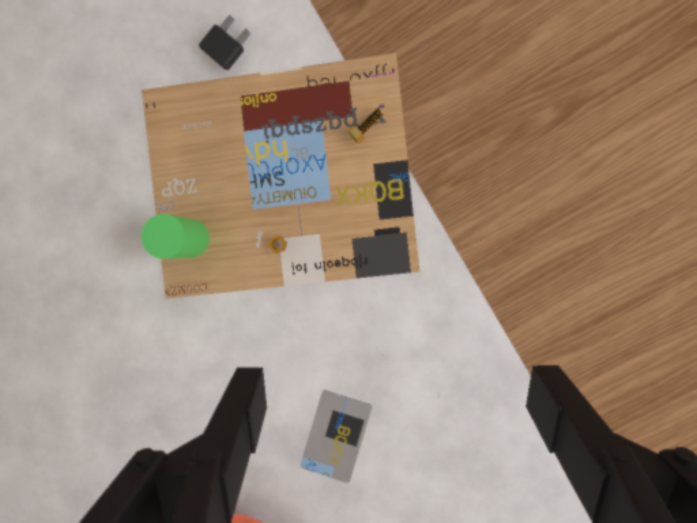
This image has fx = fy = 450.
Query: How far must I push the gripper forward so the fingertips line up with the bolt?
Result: 13.3 inches
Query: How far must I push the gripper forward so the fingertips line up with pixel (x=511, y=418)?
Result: 9.3 inches
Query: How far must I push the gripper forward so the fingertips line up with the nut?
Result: 11.9 inches
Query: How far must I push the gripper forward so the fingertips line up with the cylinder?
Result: 10.3 inches
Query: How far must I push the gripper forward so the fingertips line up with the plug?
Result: 14.8 inches
